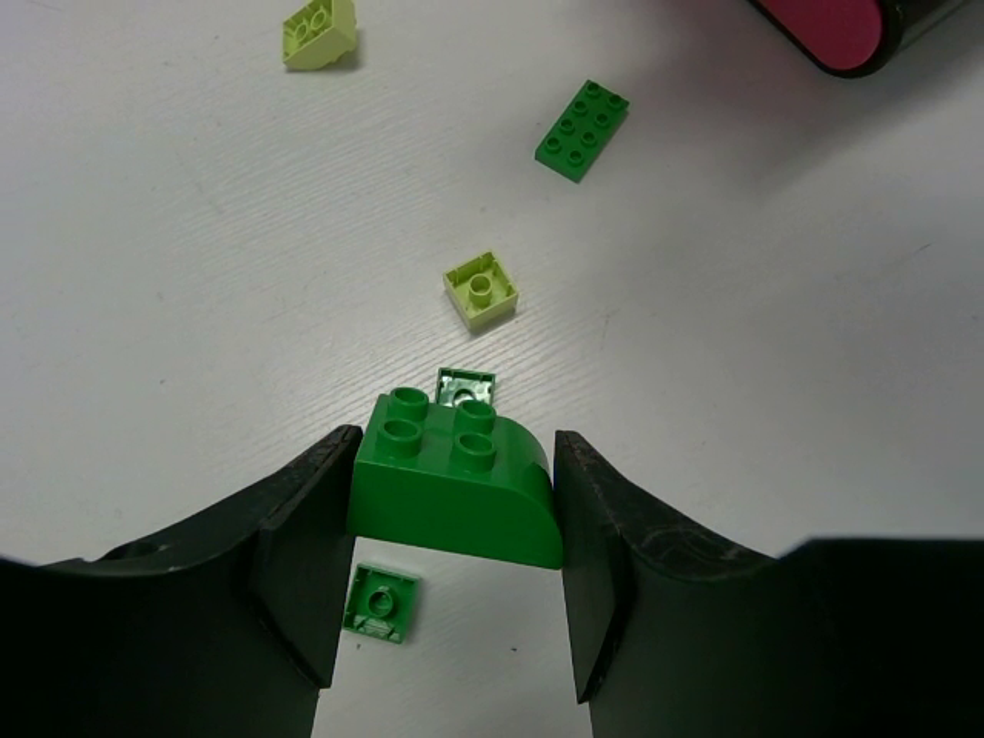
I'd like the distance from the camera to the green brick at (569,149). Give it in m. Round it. Roughly 0.37 meters.
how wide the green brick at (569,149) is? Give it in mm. My estimate is 32 millimeters.
